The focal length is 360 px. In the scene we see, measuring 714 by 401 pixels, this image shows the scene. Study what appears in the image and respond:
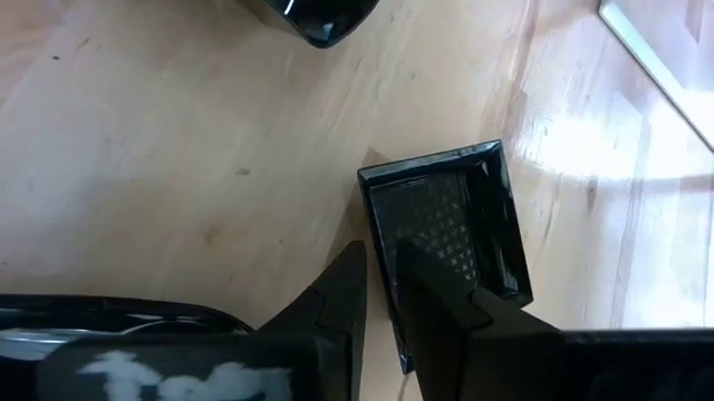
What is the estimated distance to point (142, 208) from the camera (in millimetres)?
91

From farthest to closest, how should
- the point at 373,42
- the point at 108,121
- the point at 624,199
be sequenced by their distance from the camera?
the point at 624,199 > the point at 373,42 > the point at 108,121

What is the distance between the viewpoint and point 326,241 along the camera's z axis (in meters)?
0.11

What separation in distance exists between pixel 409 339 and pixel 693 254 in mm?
253

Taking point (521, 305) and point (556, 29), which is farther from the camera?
point (556, 29)

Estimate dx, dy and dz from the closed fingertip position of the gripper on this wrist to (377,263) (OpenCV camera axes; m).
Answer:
(-0.003, 0.003, 0.013)

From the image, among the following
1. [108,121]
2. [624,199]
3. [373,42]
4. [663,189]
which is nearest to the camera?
[108,121]

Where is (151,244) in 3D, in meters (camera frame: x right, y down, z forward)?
(-0.051, 0.012, 0.091)

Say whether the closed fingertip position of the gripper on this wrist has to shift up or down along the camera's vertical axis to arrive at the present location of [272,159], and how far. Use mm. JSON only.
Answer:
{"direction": "up", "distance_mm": 30}

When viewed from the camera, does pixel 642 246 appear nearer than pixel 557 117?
No

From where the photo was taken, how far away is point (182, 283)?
94 mm

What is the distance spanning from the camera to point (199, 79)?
99mm

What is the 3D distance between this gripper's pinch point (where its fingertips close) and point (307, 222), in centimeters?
2.8

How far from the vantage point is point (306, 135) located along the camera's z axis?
11.4cm

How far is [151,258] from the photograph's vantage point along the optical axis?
0.298ft

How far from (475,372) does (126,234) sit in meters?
0.08

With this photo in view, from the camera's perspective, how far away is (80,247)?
0.08 meters

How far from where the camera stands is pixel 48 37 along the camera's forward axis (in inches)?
3.30

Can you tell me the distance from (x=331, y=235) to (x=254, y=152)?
35mm

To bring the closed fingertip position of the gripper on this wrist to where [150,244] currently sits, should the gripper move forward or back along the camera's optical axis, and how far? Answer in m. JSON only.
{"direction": "back", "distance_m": 0.018}

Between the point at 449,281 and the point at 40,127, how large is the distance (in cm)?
9.8

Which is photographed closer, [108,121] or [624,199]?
[108,121]

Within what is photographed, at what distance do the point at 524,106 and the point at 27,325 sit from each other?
0.597ft

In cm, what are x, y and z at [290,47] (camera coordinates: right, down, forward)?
(-2.0, -4.7, 11.3)

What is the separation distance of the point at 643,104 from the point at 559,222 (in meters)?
0.12

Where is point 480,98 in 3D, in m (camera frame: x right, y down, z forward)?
(0.052, -0.042, 0.152)

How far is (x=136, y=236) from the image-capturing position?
0.294 ft
